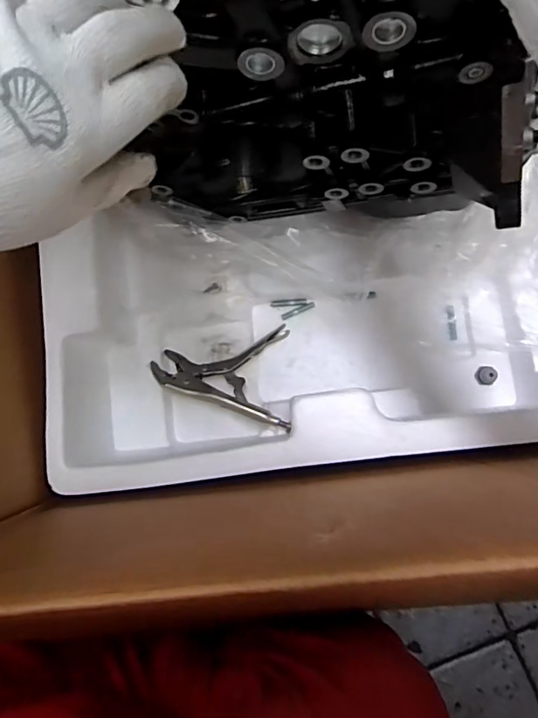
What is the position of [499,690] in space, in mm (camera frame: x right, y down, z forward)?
(305, 439, 663)

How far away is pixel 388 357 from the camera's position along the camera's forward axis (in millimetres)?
645

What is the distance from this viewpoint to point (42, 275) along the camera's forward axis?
0.486 meters

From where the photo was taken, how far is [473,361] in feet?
2.077

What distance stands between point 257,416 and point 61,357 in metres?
0.220

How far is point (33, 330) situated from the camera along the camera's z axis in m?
0.472

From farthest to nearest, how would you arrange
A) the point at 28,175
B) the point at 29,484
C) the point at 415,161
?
the point at 29,484, the point at 415,161, the point at 28,175

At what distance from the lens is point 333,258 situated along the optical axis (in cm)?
57.7

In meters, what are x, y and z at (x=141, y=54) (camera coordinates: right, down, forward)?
(-0.066, -0.156, 0.257)

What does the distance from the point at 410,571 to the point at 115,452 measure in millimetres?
445

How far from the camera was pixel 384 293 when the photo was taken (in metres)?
0.634

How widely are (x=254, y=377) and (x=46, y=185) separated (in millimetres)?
423

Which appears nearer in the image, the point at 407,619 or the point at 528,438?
the point at 528,438

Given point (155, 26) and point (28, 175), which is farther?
point (155, 26)

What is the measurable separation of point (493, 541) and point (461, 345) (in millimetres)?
432

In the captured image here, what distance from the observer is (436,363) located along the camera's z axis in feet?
2.110

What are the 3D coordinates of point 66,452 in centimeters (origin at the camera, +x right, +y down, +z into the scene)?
(-19.4, 9.0, 47.9)

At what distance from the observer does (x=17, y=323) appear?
1.487ft

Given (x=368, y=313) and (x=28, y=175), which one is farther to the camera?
(x=368, y=313)

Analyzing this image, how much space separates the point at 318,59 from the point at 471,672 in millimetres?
739

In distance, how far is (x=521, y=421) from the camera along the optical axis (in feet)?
1.515

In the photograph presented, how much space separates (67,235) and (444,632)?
67.1 centimetres

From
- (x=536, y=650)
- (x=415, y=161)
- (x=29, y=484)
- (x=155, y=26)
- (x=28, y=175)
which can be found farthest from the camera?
(x=536, y=650)
